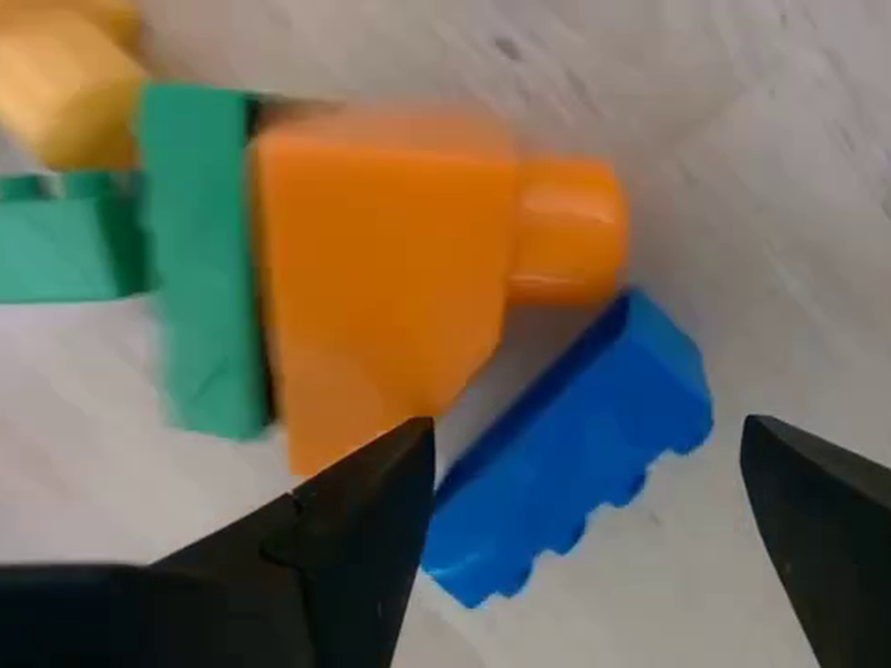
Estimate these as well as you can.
Where in the image do you see a blue brick, and how far from the camera (in centimeters)?
(570,446), 11.7 centimetres
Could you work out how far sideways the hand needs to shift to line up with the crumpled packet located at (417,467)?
not in view
Any orange brick in view? Return a boolean.
true
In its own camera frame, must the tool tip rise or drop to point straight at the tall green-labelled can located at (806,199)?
not in frame
